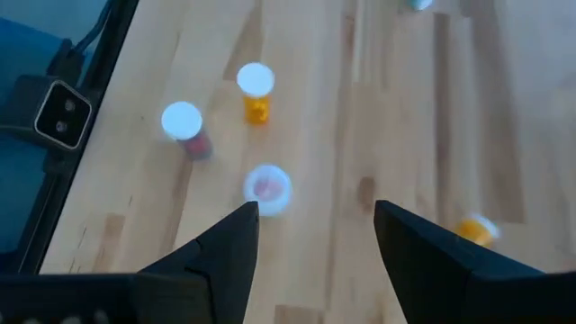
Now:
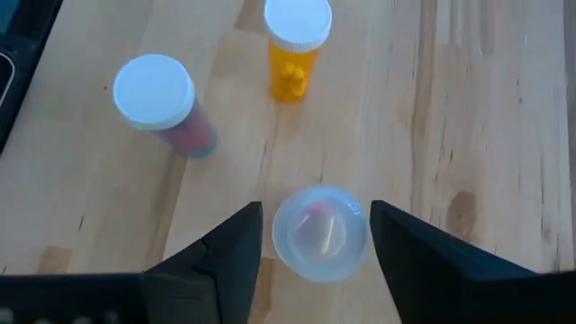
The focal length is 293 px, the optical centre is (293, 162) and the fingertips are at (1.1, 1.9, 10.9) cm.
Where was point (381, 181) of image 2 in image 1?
[315, 171]
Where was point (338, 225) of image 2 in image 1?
[283, 195]
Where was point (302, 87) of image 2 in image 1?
[264, 115]
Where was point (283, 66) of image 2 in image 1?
[253, 103]
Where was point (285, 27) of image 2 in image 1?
[248, 85]
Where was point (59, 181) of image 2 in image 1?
[116, 174]
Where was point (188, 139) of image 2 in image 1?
[198, 146]
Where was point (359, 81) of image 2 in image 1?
[302, 109]
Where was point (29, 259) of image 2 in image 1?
[99, 223]
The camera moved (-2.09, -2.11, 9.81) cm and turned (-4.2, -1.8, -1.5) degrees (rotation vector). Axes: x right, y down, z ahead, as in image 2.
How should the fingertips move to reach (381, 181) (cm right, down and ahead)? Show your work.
Same point in image 1: (315, 171)
Lens distortion: small
With the camera's turn undone = (315, 171) rotated by (4.2, 1.8, 1.5) degrees = (324, 150)
Parallax in x = 324 - 381 = -57 px
Pixels from centre = 324 - 293 = 31 px
Depth = (focal length * move right - pixels from centre * move ahead) / parallax = (293 * (-2.09) - 31 * 9.81) / (-57) = (-612.37 - 304.11) / (-57) = -916.48 / (-57) = 16.1 cm
Right of the camera = (x - centre x) * depth / focal length = (381 - 293) * 16.1 / 293 = 4.8 cm
Down from the camera = (y - centre y) * depth / focal length = (181 - 162) * 16.1 / 293 = 1.0 cm
Offset = (right, down, depth) - fingertips = (4.8, 1.0, 16.1) - (1.1, 1.9, 10.9) = (3.7, -0.9, 5.2) cm
Would the fingertips close on that exact spot? no
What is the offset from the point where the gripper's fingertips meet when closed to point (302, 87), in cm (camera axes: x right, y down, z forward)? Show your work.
Same point in image 1: (264, 115)
Lens distortion: small
With the camera's turn undone = (264, 115) rotated by (4.2, 1.8, 1.5) degrees = (274, 92)
Parallax in x = 274 - 302 = -28 px
Pixels from centre = 274 - 293 = -19 px
Depth = (focal length * move right - pixels from centre * move ahead) / parallax = (293 * (-2.09) - (-19) * 9.81) / (-28) = (-612.37 - (-186.39)) / (-28) = -425.98 / (-28) = 15.2 cm
Right of the camera = (x - centre x) * depth / focal length = (302 - 293) * 15.2 / 293 = 0.5 cm
Down from the camera = (y - centre y) * depth / focal length = (87 - 162) * 15.2 / 293 = -3.9 cm
Offset = (right, down, depth) - fingertips = (0.5, -3.9, 15.2) - (1.1, 1.9, 10.9) = (-0.6, -5.8, 4.3) cm
Would the fingertips close on that exact spot? no
